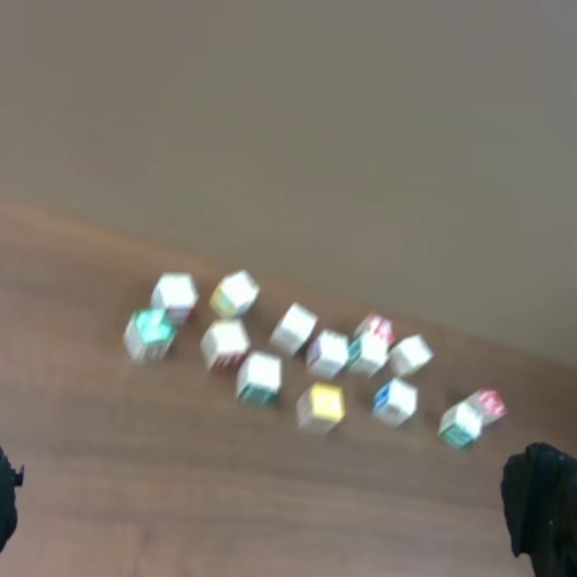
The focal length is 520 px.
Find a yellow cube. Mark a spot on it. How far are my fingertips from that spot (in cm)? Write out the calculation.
Where the fingertips would meet: pixel (260, 473), depth ≈ 9.5 cm
Yellow cube: pixel (319, 406), depth ≈ 47.3 cm
Ahead = object depth - fingertip depth = 47.3 - 9.5 = 37.8 cm
Right of the fingertips ≈ 5.0 cm
Down from the fingertips ≈ 7.3 cm
Distance = √(ahead² + right² + down²) = √(37.8² + 5.0² + 7.3²) = 38.8 cm
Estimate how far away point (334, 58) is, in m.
0.416
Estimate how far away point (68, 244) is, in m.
0.498
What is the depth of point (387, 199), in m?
0.526
